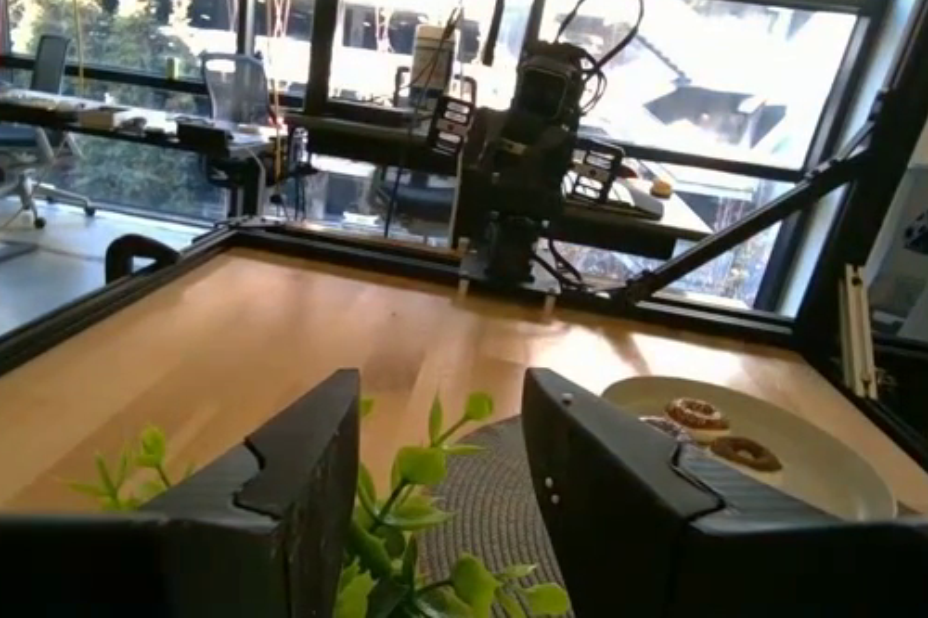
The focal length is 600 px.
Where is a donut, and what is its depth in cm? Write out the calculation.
Pixel: (748, 448)
Opposite edges: (714, 441), (780, 464)
Apparent size = sqrt((780 - 714)^2 + (464 - 441)^2) = 70 px
Actual size: about 5.1 cm
Distance from the camera = focal length * actual size / apparent size = 600 * 5.1 / 70 = 43.7 cm
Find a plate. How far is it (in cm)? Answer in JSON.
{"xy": [830, 479], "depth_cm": 43.5}
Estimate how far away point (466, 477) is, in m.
0.390
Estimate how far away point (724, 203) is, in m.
2.724
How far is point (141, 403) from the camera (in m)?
0.429
